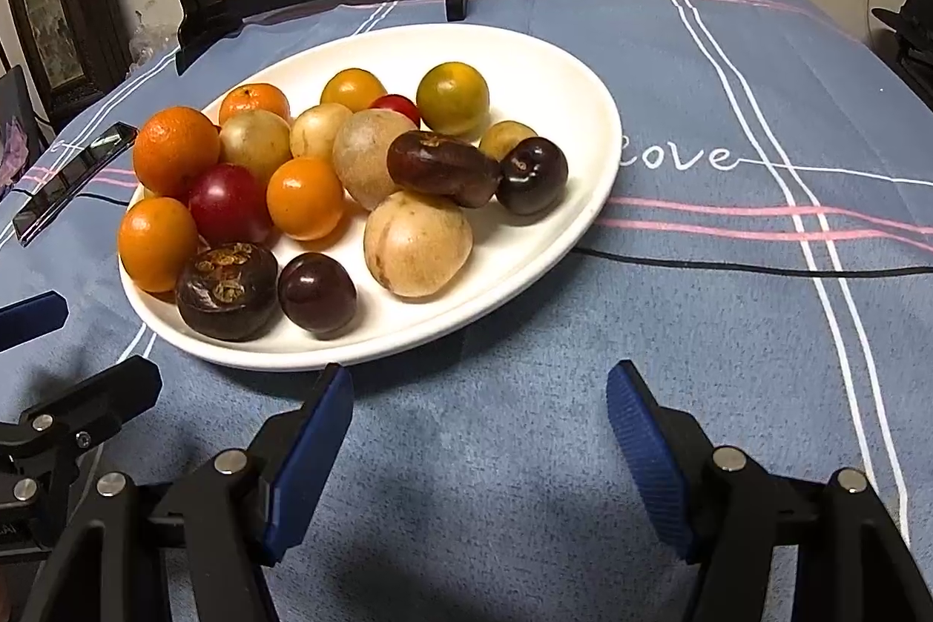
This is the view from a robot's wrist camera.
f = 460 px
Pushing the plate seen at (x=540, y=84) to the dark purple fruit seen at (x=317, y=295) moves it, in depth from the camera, closer
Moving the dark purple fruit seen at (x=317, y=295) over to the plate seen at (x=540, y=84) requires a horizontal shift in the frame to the right.
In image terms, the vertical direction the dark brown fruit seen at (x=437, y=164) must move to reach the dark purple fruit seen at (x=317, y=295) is down.
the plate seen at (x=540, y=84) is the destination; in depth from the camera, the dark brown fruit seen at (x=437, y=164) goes farther
